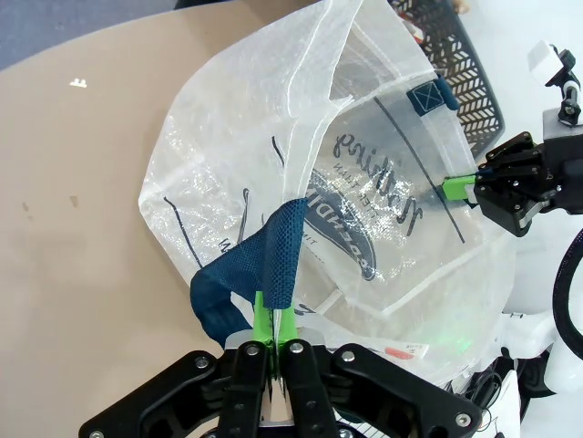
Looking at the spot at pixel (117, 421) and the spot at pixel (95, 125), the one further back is the spot at pixel (95, 125).
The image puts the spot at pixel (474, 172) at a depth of 0.235 meters.
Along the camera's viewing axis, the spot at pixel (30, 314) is 0.272 meters out.
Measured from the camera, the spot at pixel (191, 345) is 0.360 meters away.
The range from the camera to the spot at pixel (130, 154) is 0.342 meters.
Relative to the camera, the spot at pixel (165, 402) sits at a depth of 0.085 meters.
